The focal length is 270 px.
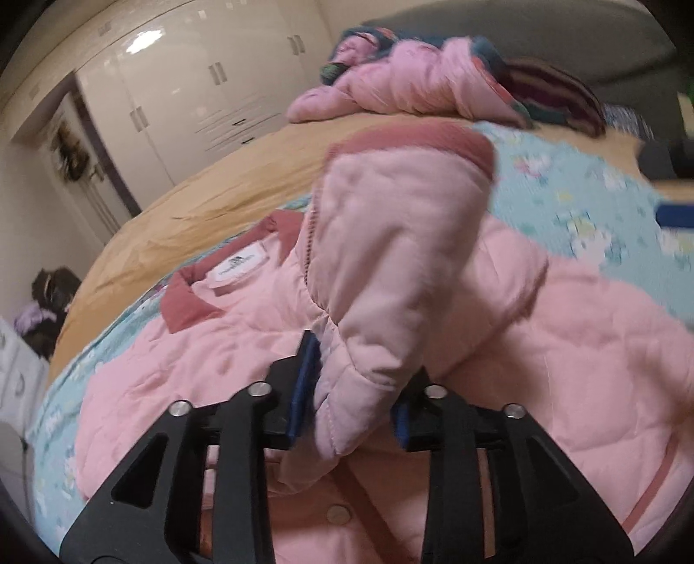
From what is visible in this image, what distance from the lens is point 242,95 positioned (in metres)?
1.882

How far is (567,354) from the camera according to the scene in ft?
0.421

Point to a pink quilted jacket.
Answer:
[243, 347]

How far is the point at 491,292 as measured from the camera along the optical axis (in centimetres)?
16.5

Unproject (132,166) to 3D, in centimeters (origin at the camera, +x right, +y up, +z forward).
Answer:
(-190.1, 97.9, 164.9)

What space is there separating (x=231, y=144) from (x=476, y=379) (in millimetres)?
2590

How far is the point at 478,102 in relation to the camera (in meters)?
0.531

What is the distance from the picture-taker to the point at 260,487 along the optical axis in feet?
0.146

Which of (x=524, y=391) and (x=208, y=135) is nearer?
(x=524, y=391)

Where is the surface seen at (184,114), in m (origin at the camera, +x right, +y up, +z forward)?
(-1.414, 1.418, 1.702)

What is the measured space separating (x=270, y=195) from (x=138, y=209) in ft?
7.501

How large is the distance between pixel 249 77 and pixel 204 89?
1.388 feet

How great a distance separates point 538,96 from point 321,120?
3.467 ft

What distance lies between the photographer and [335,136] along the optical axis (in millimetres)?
818

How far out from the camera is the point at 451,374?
0.497 feet

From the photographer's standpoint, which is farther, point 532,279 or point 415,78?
point 415,78

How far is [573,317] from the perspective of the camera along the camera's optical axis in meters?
0.143

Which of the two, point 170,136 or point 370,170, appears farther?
point 170,136
